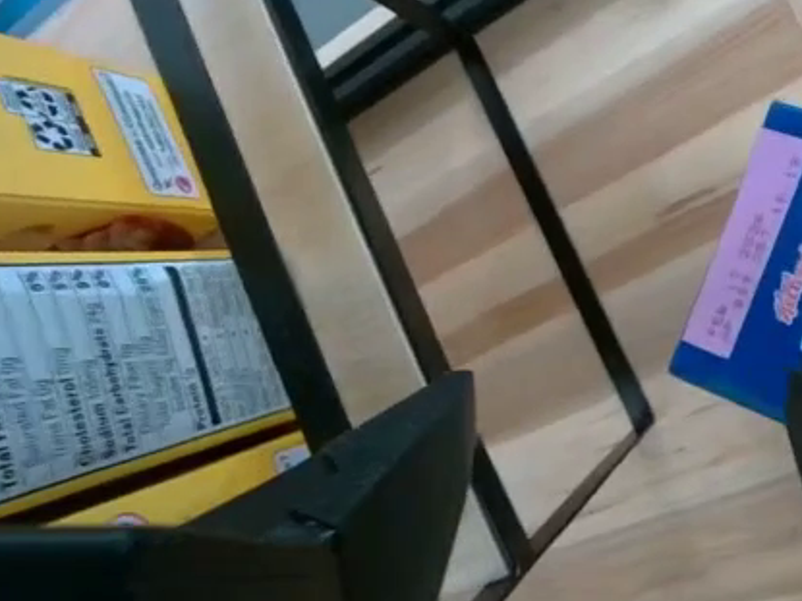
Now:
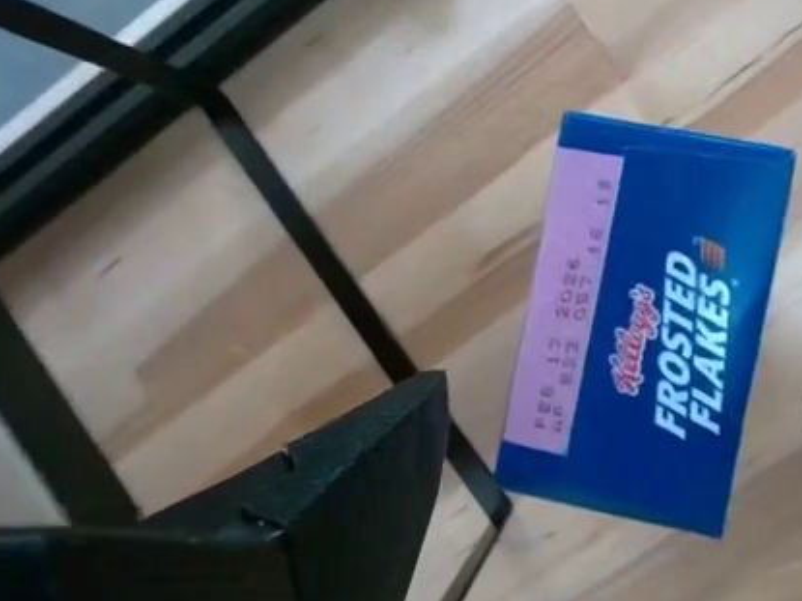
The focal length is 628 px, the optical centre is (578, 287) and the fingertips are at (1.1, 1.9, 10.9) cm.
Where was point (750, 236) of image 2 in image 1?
out of view
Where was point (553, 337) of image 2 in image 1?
[734, 270]
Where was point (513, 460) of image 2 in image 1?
[686, 356]
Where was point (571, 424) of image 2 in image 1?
[736, 337]
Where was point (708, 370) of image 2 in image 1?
out of view
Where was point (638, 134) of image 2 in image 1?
out of view
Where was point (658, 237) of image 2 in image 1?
out of view
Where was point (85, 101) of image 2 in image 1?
[381, 39]
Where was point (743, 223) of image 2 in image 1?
out of view
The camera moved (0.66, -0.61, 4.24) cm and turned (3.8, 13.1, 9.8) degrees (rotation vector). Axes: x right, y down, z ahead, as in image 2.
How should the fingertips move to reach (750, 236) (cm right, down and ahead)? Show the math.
Same point in image 1: out of view, so can't triangulate
Estimated depth ≈ 11.2 cm
Right of the camera = (x − centre x) × depth / focal length = (750 − 578) × 11.2 / 628 = 3.1 cm
Down from the camera = (y − centre y) × depth / focal length = (236 − 287) × 11.2 / 628 = -0.9 cm
Offset = (right, down, depth) − fingertips = (3.1, -0.9, 11.2) − (1.1, 1.9, 10.9) = (2.0, -2.8, 0.3) cm
Is that point where the fingertips would close? no
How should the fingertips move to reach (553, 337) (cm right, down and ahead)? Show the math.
Same point in image 1: (734, 270)
Lens distortion: small
With the camera's turn undone = (734, 270) rotated by (-3.8, -13.1, -9.8) degrees = (586, 298)
Parallax in y = 298 − 337 = -39 px
Pixels from centre = 298 − 287 = 11 px
Depth = (focal length × move down − pixels from centre × move ahead) / parallax = (628 × (-0.61) − 11 × 4.24) / (-39) = (-383.08 − 46.64) / (-39) = -429.72 / (-39) = 11.0 cm
Right of the camera = (x − centre x) × depth / focal length = (553 − 578) × 11.0 / 628 = -0.4 cm
Down from the camera = (y − centre y) × depth / focal length = (337 − 287) × 11.0 / 628 = 0.9 cm
Offset = (right, down, depth) − fingertips = (-0.4, 0.9, 11.0) − (1.1, 1.9, 10.9) = (-1.5, -1.0, 0.1) cm
Is that point where the fingertips would close? yes
